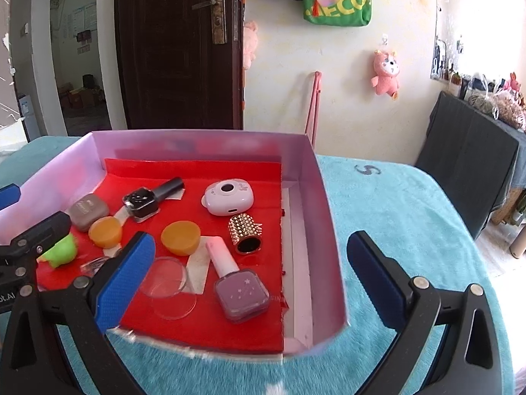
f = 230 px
> Which vertical direction in the frame gets the box located at x=316, y=317 over to the gold studded cylinder?
up
> Looking at this image, is the gold studded cylinder narrow enough for a gripper whose fingers open to 4 cm? Reply YES or NO.
YES
> In camera terms, the target is the box located at x=316, y=317: what left/right, up/down and forward/back move should the pink polish bottle located at x=242, y=294 make to get there? (in centimetres) A rough figure will do.
5 cm to the right, 2 cm down, 1 cm back
